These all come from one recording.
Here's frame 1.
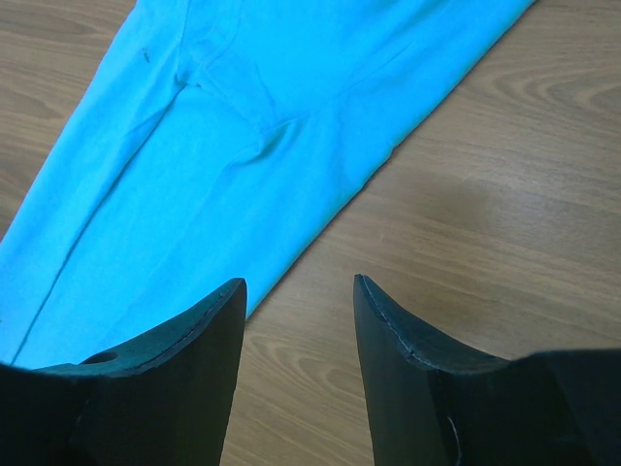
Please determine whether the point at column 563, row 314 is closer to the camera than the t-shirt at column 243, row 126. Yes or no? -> yes
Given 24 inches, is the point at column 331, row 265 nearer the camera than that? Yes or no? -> yes
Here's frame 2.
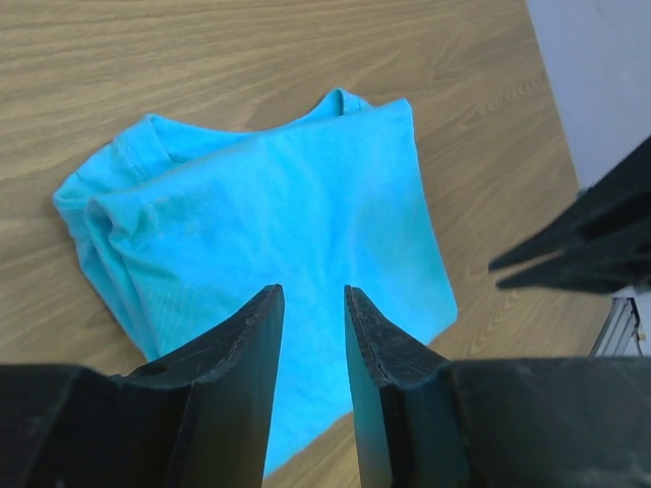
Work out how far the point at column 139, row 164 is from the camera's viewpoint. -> 8.5 inches
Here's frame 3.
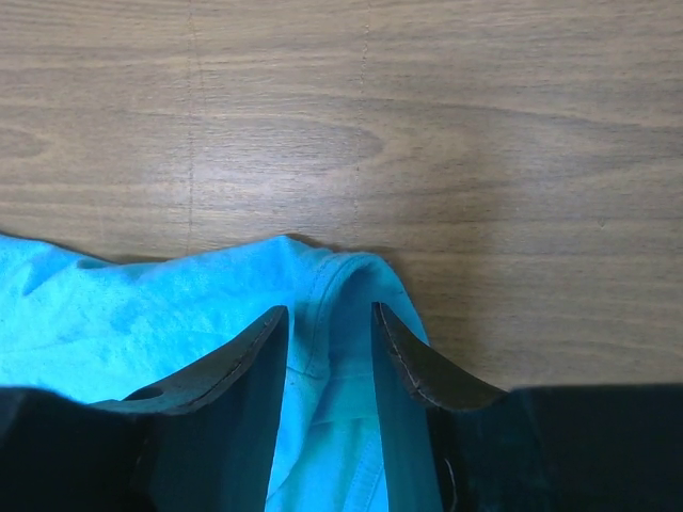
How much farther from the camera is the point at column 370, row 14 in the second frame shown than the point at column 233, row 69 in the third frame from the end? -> 3.5 inches
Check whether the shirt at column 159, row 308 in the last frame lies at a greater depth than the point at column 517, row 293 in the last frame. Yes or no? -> yes
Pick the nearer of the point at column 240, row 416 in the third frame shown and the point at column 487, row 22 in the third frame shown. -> the point at column 240, row 416 in the third frame shown
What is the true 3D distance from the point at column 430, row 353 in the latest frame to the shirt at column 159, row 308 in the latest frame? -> 4.9 inches
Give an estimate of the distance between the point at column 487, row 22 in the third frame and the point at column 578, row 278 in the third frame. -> 3.5 inches
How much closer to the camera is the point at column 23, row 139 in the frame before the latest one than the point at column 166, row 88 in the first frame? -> 4.4 inches
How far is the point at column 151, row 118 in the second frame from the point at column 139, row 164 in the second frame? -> 1.1 inches
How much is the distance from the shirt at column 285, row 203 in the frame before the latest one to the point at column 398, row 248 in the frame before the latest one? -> 4.3 inches
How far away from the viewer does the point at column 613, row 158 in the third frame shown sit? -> 5.1 inches
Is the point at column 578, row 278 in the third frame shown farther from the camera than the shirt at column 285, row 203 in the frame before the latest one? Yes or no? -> no
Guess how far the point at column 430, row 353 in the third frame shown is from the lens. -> 3.8 inches
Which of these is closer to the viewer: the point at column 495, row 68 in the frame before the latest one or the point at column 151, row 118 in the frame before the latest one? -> the point at column 151, row 118 in the frame before the latest one
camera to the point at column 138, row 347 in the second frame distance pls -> 8.2 inches
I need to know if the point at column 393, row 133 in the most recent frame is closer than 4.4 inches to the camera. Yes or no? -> no
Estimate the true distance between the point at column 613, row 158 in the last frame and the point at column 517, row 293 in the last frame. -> 2.0 inches
